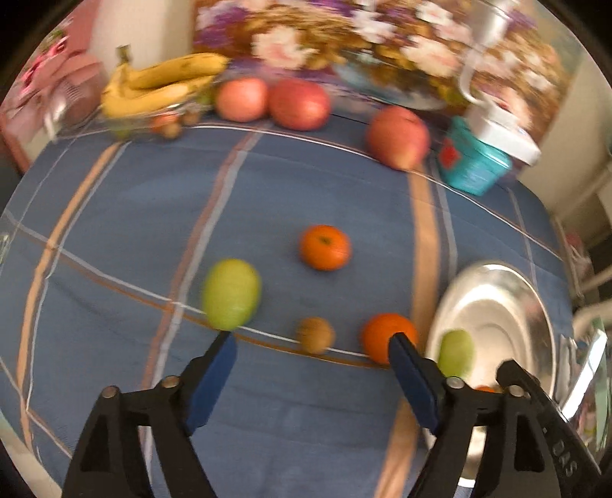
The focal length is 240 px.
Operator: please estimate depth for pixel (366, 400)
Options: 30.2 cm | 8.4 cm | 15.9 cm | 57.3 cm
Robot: 15.9 cm
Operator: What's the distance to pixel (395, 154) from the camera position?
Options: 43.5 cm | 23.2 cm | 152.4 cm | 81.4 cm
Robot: 23.2 cm
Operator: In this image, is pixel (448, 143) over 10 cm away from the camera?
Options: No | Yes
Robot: Yes
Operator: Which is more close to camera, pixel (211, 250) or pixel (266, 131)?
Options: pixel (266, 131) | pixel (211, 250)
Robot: pixel (211, 250)
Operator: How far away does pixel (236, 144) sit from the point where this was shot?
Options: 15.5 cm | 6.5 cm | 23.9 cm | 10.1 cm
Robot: 23.9 cm
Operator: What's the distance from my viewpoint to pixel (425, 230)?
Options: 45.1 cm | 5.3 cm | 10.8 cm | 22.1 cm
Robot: 22.1 cm
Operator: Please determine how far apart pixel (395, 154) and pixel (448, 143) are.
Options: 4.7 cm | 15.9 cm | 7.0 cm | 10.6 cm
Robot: 10.6 cm
